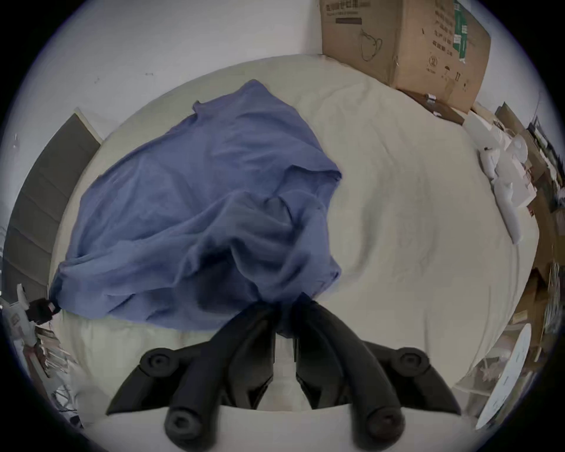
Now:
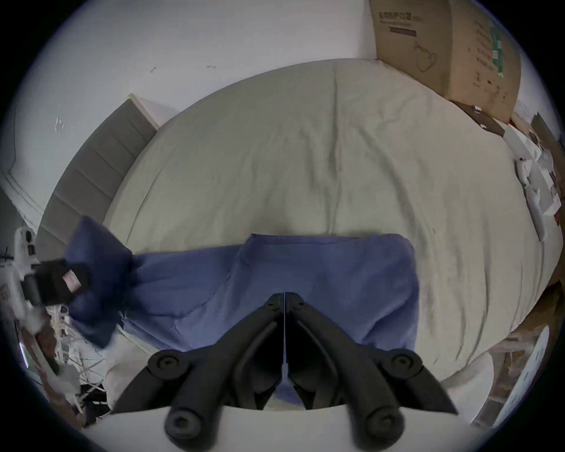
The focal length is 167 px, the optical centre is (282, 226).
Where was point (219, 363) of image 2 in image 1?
on the gripper
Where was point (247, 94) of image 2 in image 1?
[173, 102]
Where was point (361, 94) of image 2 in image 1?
[280, 91]
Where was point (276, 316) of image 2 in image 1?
on the gripper
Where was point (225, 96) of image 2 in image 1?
[157, 105]
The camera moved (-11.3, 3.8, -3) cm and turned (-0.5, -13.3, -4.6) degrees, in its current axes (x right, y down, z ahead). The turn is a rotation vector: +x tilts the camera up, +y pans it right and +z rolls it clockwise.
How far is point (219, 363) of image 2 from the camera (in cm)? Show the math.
Same point in image 1: it moves with the camera, so can't triangulate
Depth by eye ≈ 4.3 cm
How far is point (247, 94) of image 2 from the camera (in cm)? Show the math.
Same point in image 1: (173, 102)
Lens distortion: too large to triangulate
Depth by eye ≈ 48.8 cm
